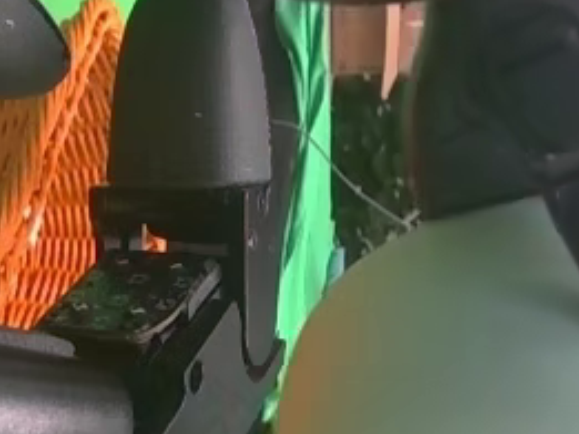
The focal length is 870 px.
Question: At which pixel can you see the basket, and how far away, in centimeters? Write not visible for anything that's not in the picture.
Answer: (36,189), 28.6 cm

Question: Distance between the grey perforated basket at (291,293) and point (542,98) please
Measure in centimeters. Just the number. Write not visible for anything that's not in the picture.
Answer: not visible

